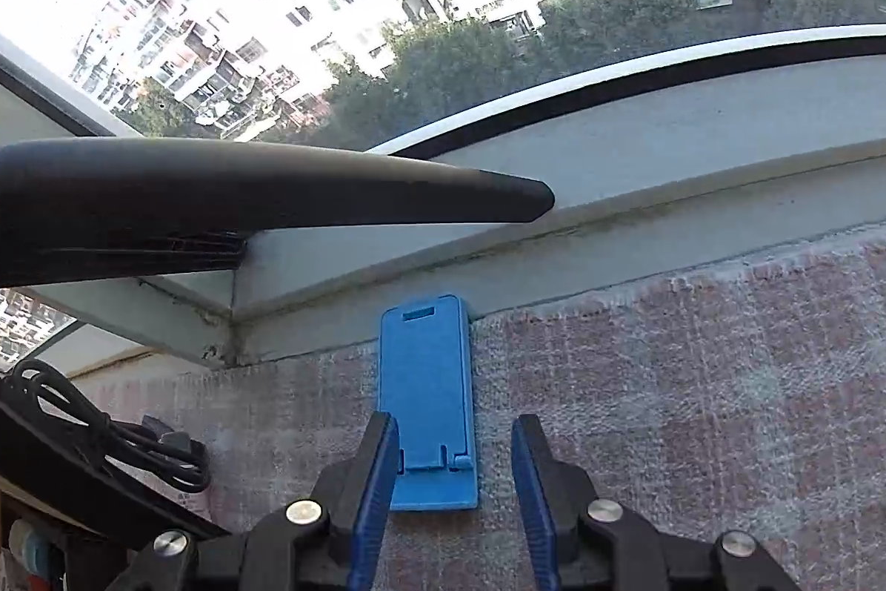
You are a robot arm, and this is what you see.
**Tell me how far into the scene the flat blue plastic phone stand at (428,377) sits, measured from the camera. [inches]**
6.2 in

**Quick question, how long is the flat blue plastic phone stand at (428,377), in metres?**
0.077 m

